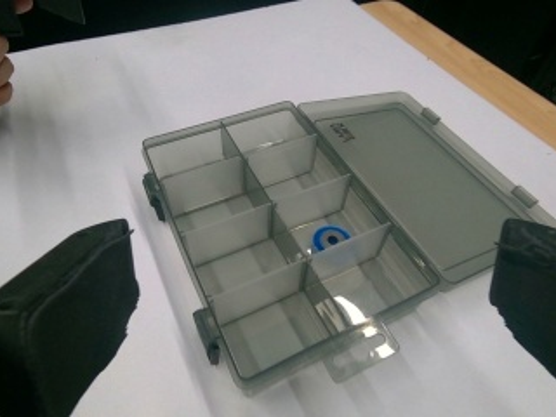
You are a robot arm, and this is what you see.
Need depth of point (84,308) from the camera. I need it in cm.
6.8
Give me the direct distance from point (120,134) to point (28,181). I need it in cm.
8.6
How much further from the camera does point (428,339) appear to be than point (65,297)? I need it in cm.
18.1
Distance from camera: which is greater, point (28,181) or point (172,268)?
point (28,181)
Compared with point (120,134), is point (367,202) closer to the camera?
yes
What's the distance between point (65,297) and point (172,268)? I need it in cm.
21.1
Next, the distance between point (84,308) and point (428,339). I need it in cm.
23.0
